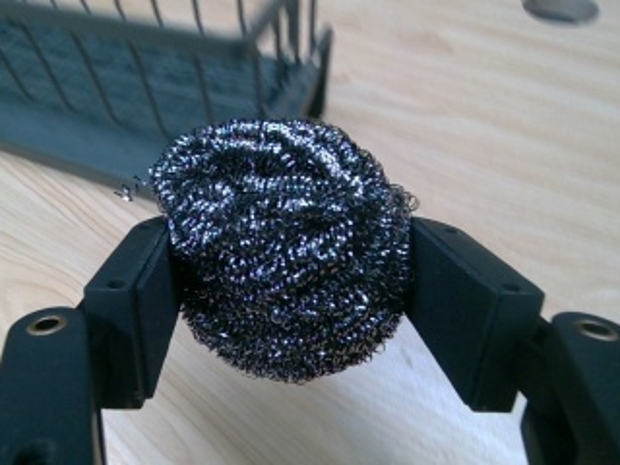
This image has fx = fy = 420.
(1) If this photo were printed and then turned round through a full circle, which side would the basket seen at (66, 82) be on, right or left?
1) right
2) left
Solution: 2
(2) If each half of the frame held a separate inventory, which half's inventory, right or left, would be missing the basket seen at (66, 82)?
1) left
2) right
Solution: 2
